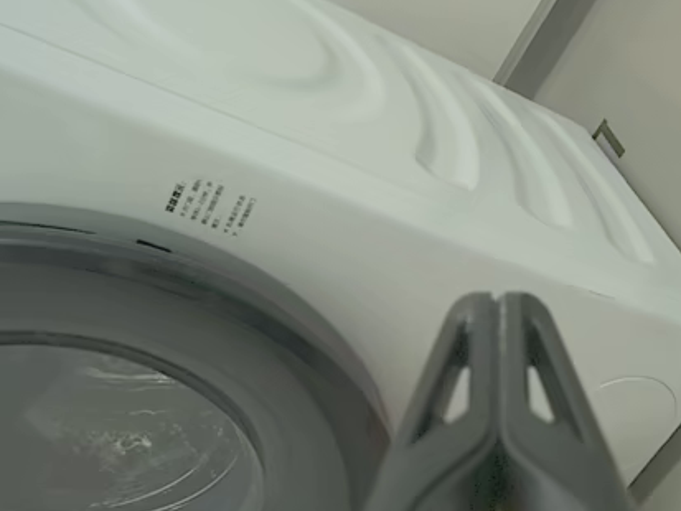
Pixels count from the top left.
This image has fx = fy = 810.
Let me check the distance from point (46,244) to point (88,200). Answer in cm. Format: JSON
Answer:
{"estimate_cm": 3.9}
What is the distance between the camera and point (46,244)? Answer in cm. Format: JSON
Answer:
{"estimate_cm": 44.1}
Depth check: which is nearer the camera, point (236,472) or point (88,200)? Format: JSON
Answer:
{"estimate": "point (88,200)"}
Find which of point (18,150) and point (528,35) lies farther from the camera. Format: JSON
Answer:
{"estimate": "point (528,35)"}
